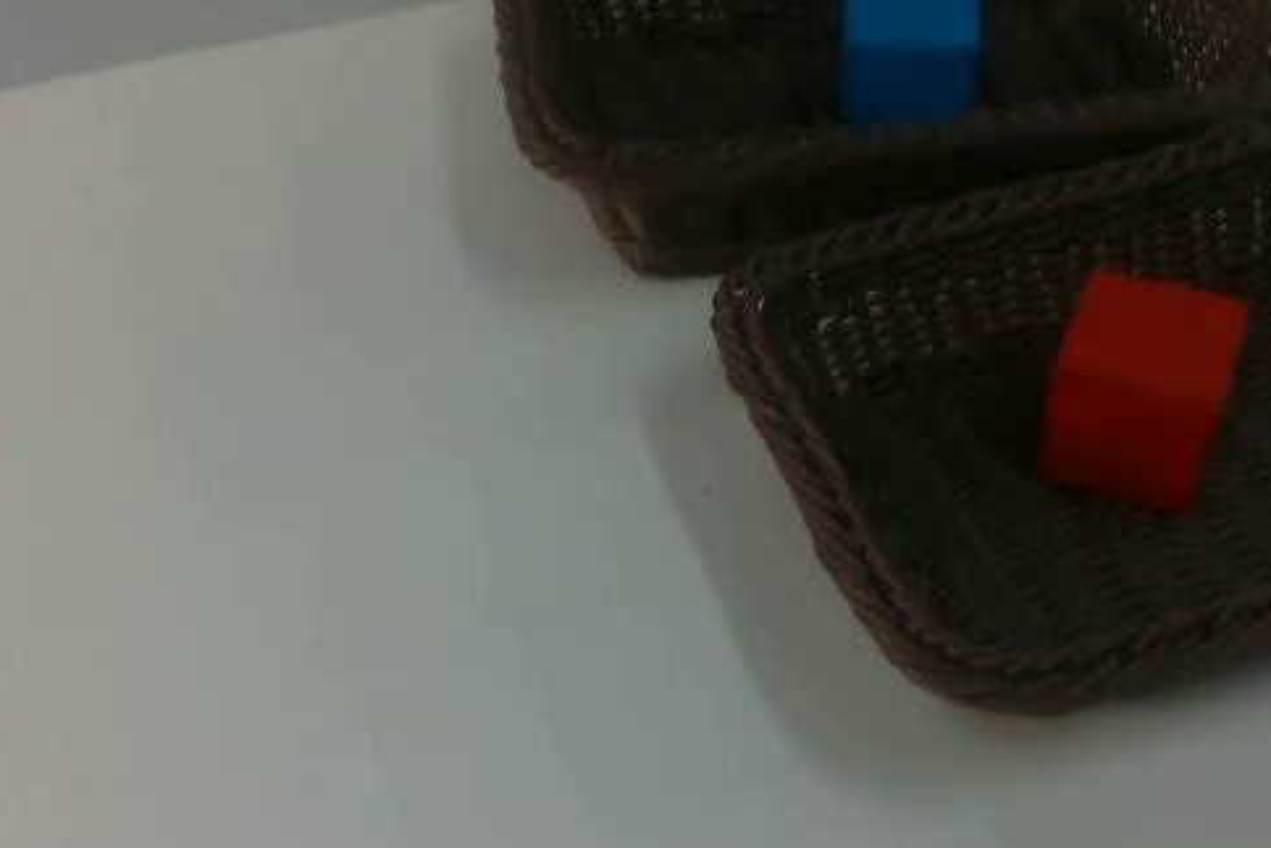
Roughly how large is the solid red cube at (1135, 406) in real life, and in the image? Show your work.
Real size ≈ 6.8 cm
Edge pixels: (1111, 497), (1168, 284)
Apparent size = √((1168 - 1111)² + (497 - 284)²) = 220 px
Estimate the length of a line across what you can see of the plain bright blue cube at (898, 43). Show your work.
Real size ≈ 4.9 cm
Edge pixels: (846, 43), (983, 43)
Apparent size = 983 - 846 = 137 px
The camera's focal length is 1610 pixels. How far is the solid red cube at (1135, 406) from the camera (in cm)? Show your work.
Distance = focal length · real size / apparent size = 1610 · 6.8 / 220 = 49.8 cm
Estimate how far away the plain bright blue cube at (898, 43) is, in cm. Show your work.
Distance = focal length · real size / apparent size = 1610 · 4.9 / 137 = 57.6 cm
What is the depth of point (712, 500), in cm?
54.0
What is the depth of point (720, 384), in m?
0.58
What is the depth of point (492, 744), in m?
0.48
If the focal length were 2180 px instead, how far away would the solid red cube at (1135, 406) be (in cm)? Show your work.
Distance = focal length · real size / apparent size = 2180 · 6.8 / 220 = 67.4 cm
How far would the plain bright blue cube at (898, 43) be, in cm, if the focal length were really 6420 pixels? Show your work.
Distance = focal length · real size / apparent size = 6420 · 4.9 / 137 = 229.6 cm
